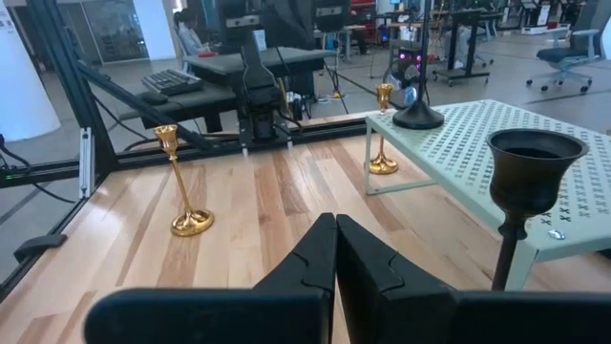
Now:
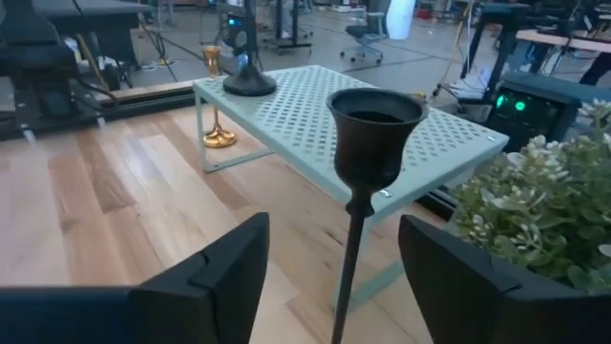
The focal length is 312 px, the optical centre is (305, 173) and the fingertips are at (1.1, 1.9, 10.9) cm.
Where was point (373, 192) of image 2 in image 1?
[528, 217]
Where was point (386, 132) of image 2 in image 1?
[541, 166]
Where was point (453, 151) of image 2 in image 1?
out of view
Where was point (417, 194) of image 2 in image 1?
[601, 244]
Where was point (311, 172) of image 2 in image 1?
[471, 203]
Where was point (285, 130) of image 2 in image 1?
[448, 162]
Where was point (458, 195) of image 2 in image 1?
out of view
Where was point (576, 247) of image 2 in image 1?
out of view
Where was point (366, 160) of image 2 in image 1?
[520, 188]
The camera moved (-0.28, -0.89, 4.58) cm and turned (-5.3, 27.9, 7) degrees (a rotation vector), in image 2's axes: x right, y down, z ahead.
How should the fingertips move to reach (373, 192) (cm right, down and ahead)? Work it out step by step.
In image 1: (528, 217)
Lens distortion: small
Without the rotation = (528, 217) rotated by (5.3, -27.9, -7) degrees = (348, 168)
Disparity in x = 348 − 373 = -25 px
Pixels from centre = 348 − 305 = 43 px
Depth = (focal length × move right − pixels from centre × move ahead) / disparity = (312 × (-0.28) − 43 × 4.58) / (-25) = (-87.36 − 196.94) / (-25) = -284.3 / (-25) = 11.4 cm
Right of the camera = (x − centre x) × depth / focal length = (373 − 305) × 11.4 / 312 = 2.5 cm
Down from the camera = (y − centre y) × depth / focal length = (192 − 173) × 11.4 / 312 = 0.7 cm
From the fingertips = (right, down, depth) − fingertips = (2.5, 0.7, 11.4) − (1.1, 1.9, 10.9) = (1.4, -1.2, 0.5) cm
Would the fingertips close on that exact spot? maybe
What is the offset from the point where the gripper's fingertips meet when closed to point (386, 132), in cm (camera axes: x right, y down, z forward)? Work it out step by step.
In image 1: (541, 166)
Lens distortion: small, but there's too little parallax to triangulate reliably
Depth ≈ 9.4 cm
Right of the camera = (x − centre x) × depth / focal length = (386 − 305) × 9.4 / 312 = 2.4 cm
Down from the camera = (y − centre y) × depth / focal length = (132 − 173) × 9.4 / 312 = -1.2 cm
From the fingertips = (right, down, depth) − fingertips = (2.4, -1.2, 9.4) − (1.1, 1.9, 10.9) = (1.3, -3.1, -1.5) cm
Would the fingertips close on that exact spot? no
